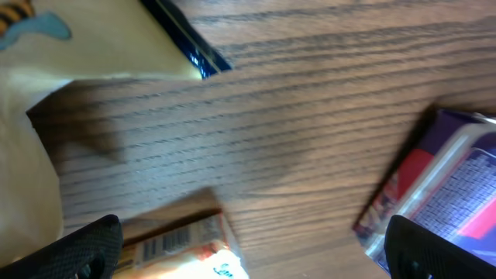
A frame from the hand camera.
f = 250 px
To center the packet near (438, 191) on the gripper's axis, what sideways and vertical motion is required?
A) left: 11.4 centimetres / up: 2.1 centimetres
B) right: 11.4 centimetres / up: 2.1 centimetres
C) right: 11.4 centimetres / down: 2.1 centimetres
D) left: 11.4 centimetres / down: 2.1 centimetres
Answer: C)
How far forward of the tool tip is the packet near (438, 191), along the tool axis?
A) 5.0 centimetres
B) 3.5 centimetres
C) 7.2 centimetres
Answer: A)
